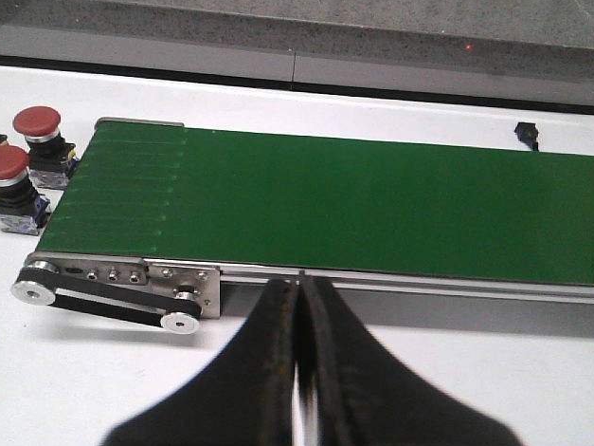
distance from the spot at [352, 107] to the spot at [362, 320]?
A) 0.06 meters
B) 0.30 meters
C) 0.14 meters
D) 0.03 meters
B
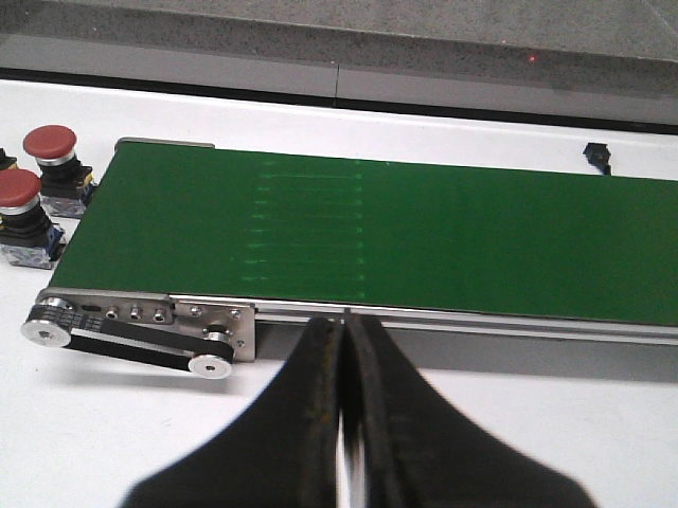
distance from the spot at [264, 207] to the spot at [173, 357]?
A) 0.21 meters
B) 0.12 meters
B
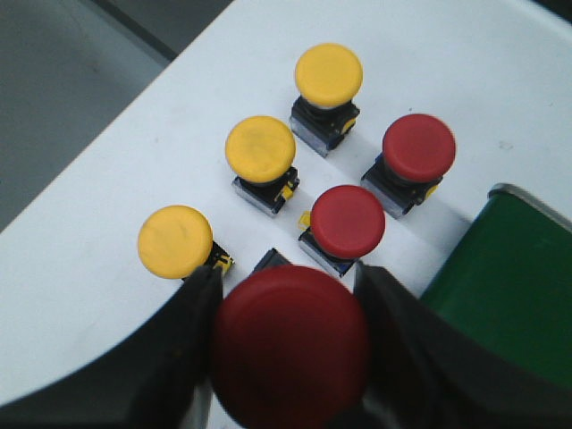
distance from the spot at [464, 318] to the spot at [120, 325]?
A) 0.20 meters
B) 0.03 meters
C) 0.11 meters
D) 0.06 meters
A
